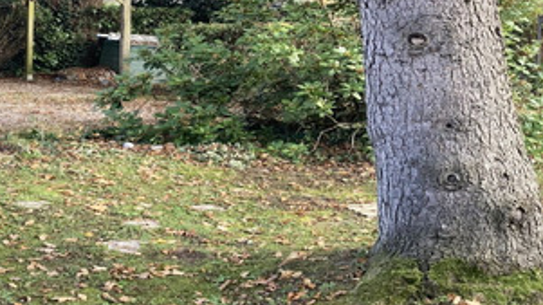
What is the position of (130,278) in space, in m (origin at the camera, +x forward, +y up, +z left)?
(3.46, -0.53, 0.60)

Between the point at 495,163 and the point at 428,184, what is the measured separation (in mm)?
242

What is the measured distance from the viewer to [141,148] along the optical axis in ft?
23.4

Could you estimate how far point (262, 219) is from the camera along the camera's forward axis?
4742 mm

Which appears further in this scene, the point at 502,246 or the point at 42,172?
the point at 42,172

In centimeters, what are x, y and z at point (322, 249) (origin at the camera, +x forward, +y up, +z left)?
(383, -45, -23)

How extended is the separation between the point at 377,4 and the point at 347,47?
155 inches

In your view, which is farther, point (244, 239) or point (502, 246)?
point (244, 239)

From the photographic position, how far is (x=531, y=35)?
15.9 metres

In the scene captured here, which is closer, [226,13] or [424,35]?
[424,35]

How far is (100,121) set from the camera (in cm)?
879

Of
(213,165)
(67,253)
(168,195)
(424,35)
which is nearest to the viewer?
(424,35)

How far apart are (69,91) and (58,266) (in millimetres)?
11518

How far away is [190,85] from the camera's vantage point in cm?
750

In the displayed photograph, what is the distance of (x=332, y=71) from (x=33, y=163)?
98.7 inches

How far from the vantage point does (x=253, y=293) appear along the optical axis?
3208 millimetres

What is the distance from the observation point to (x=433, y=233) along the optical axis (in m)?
2.86

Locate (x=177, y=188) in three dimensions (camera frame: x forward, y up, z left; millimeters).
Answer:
(5626, -245, 651)

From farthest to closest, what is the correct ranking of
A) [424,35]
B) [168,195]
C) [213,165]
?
[213,165], [168,195], [424,35]

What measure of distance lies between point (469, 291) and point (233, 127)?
15.4 feet

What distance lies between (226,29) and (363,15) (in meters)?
4.70

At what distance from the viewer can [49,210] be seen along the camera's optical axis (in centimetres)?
475

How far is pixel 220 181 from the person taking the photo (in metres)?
5.98
